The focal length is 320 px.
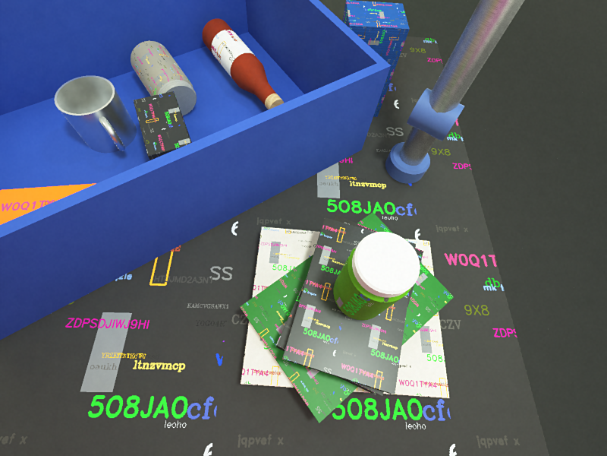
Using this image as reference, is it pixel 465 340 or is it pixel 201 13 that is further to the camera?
pixel 201 13

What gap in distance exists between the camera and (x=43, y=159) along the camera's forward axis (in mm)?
519

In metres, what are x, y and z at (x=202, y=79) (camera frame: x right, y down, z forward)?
(-0.198, -0.292, 0.625)

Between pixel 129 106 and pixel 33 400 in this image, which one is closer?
pixel 33 400

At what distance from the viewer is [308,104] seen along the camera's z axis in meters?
0.389

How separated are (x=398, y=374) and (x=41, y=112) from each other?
71.6 cm

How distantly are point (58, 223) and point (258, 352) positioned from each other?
9.96 inches

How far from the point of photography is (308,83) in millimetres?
595

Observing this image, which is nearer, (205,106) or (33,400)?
(33,400)

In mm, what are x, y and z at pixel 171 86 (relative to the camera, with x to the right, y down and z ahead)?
(-216, -231, 519)

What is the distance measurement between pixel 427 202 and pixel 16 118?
28.50 inches

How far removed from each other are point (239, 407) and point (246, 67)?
53.7cm

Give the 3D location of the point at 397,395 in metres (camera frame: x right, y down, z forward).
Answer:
(0.119, 0.213, 0.405)

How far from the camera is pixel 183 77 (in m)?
0.540

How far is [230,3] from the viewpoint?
629 millimetres

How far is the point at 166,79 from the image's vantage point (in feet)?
1.715

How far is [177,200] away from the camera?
38.8 cm

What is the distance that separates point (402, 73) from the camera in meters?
0.680

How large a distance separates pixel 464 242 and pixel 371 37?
347mm

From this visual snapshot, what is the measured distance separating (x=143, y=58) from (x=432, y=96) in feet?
1.563

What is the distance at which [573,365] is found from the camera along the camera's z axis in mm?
1106
